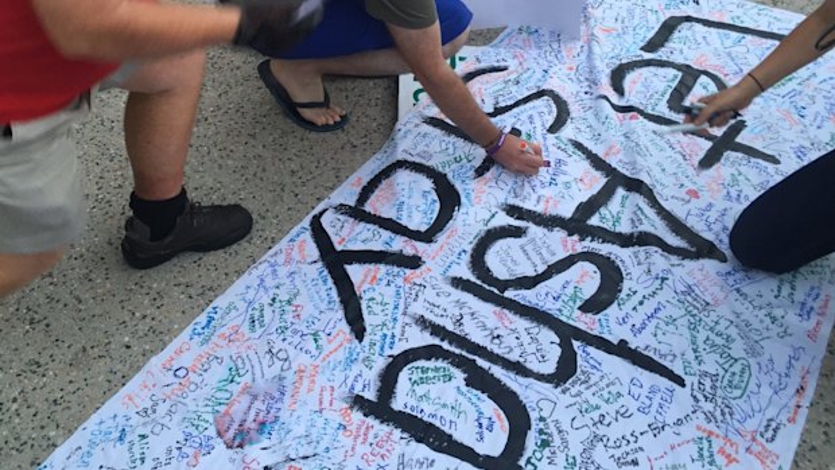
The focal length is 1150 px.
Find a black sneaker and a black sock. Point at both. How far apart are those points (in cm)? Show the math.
Black sneaker: at (186, 235), depth ≈ 246.2 cm
Black sock: at (159, 213), depth ≈ 239.8 cm
Offset in the image plane ≈ 6.3 cm
Depth offset = 246.2 − 239.8 = 6.4 cm
Distance = √(offset in the image plane² + depth offset²) = √(6.3² + 6.4²) = 9.0 cm
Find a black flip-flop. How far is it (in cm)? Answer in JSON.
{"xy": [294, 105], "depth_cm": 275.6}
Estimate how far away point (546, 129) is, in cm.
272.7
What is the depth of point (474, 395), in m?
2.248
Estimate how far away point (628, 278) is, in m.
2.420
